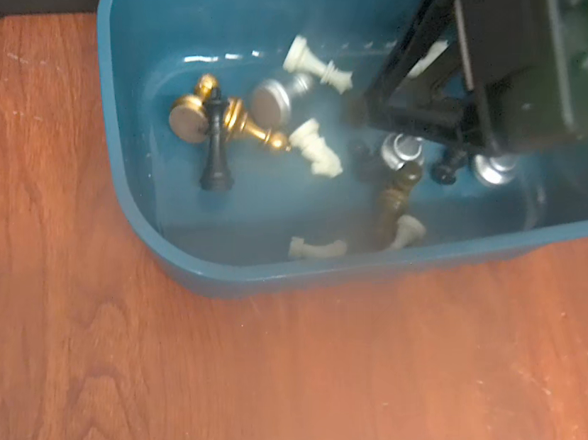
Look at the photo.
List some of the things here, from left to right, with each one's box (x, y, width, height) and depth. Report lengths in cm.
1. black chess piece: [200, 88, 33, 104], 24.8 cm
2. white chess piece: [283, 35, 69, 59], 27.9 cm
3. white chess piece: [288, 118, 55, 60], 26.2 cm
4. gold chess piece: [375, 161, 48, 87], 25.4 cm
5. white chess piece: [386, 215, 40, 36], 24.8 cm
6. black chess piece: [430, 147, 40, 39], 26.8 cm

